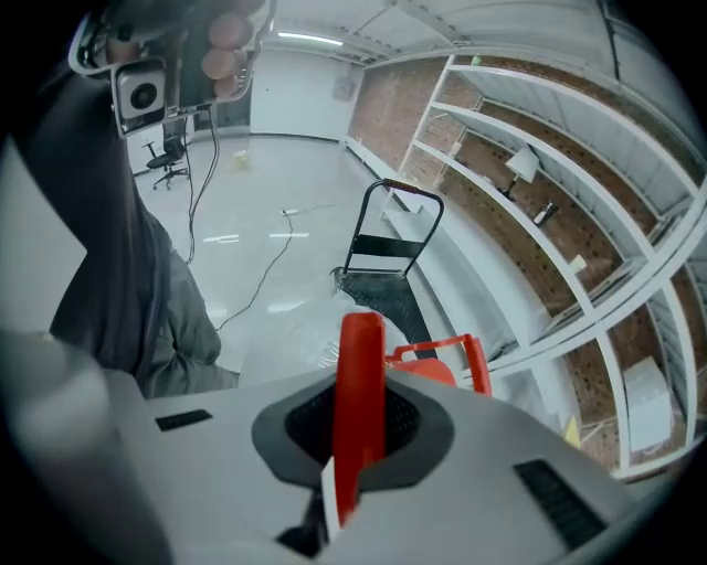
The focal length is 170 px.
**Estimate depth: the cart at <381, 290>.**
~1168 millimetres.

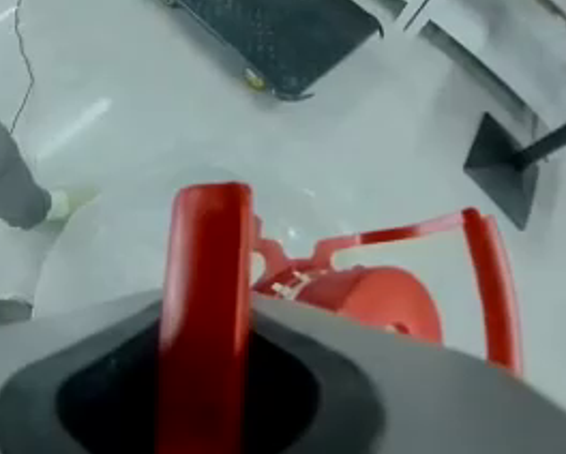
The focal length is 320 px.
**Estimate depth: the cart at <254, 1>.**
~958 millimetres.

